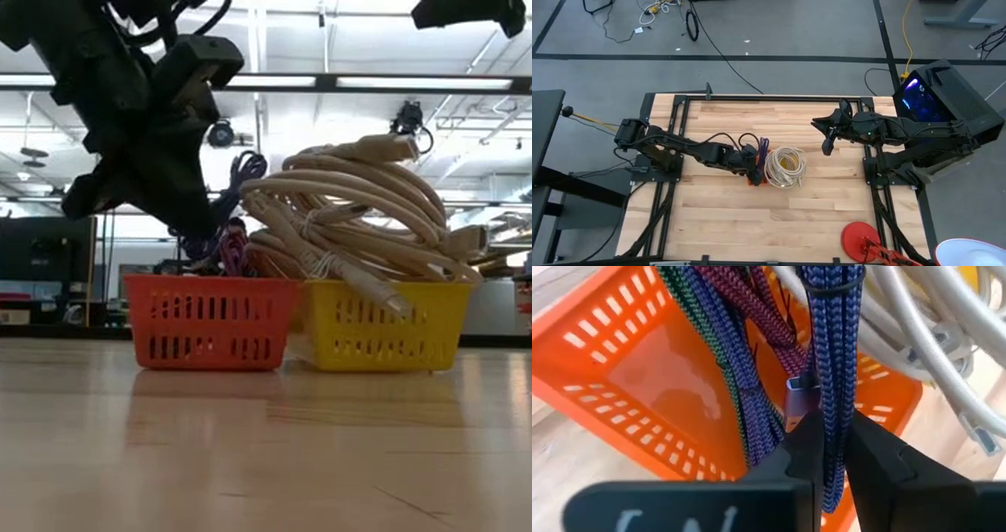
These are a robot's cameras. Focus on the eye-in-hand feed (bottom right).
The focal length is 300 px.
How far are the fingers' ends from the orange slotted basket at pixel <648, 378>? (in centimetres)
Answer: 11.1
